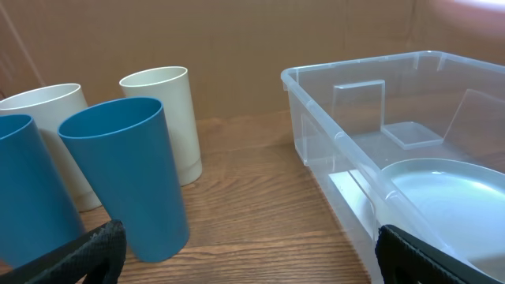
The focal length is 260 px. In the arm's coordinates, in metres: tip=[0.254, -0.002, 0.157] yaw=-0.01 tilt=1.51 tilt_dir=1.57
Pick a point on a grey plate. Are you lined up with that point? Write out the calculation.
Grey plate: pixel (453, 188)
Where the gripper would land, going straight down: below the picture
Error right in the picture ≈ 0.232 m
Error up in the picture ≈ 0.177 m
Picture right, in the arm's axes = (cos(yaw), sin(yaw)) = (cos(-0.01), sin(-0.01)) = (1.000, -0.010)
Picture up, in the arm's axes = (-sin(yaw), cos(yaw)) = (0.010, 1.000)
Move = error right × picture right + error up × picture up = 0.232 × (1.000, -0.010) + 0.177 × (0.010, 1.000) = (0.234, 0.175) m
New position = tip + move = (0.254, -0.002) + (0.234, 0.175) = (0.488, 0.173) m
Length of the move = √(0.234² + 0.175²) = 0.292 m
Lined up (within 0.02 m)? 0.292 ≥ 0.02, so no
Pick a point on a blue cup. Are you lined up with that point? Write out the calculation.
Blue cup: pixel (113, 134)
Where the gripper would land, going straight down: below the picture
Error right in the picture ≈ -0.110 m
Error up in the picture ≈ 0.111 m
Picture right, in the arm's axes = (cos(yaw), sin(yaw)) = (cos(-0.01), sin(-0.01)) = (1.000, -0.010)
Picture up, in the arm's axes = (-sin(yaw), cos(yaw)) = (0.010, 1.000)
Move = error right × picture right + error up × picture up = -0.110 × (1.000, -0.010) + 0.111 × (0.010, 1.000) = (-0.109, 0.112) m
New position = tip + move = (0.254, -0.002) + (-0.109, 0.112) = (0.145, 0.110) m
Length of the move = √((-0.109)² + 0.112²) = 0.156 m
Lined up (within 0.02 m)? 0.156 ≥ 0.02, so no
